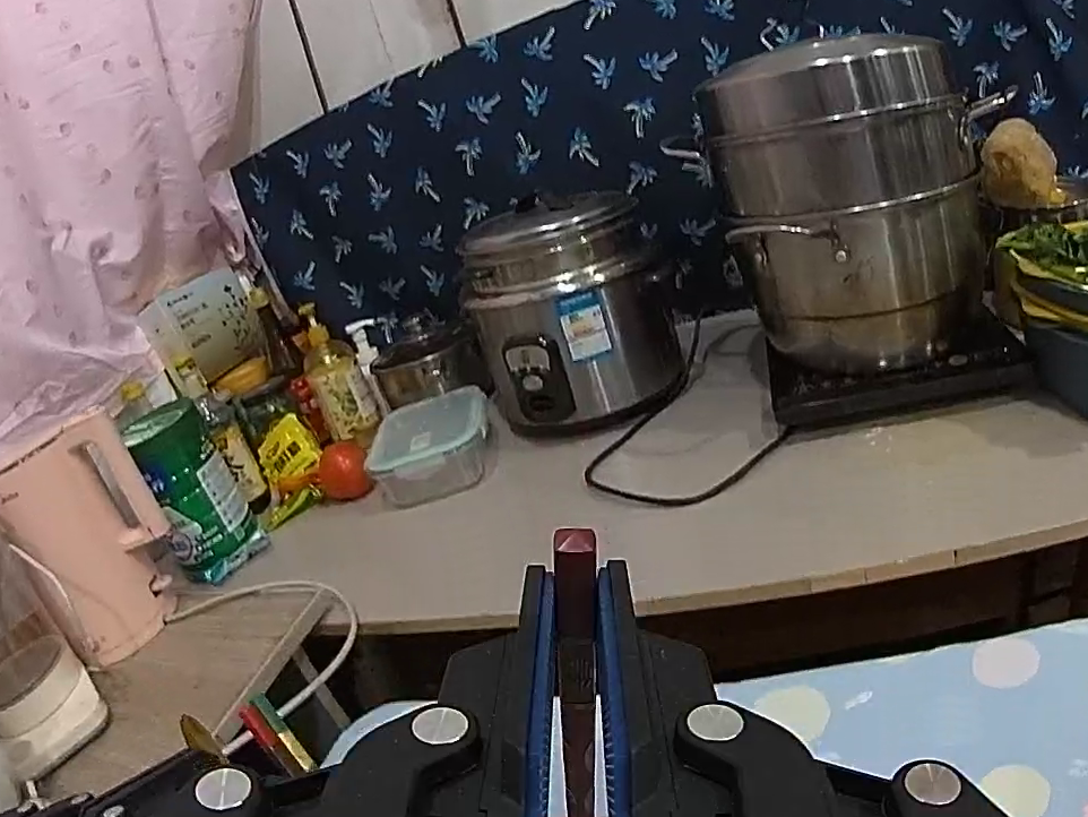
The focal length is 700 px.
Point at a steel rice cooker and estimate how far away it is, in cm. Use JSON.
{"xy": [563, 290], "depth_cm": 76.7}
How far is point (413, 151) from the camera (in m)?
1.019
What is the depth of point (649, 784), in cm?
6.9
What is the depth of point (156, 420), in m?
0.743
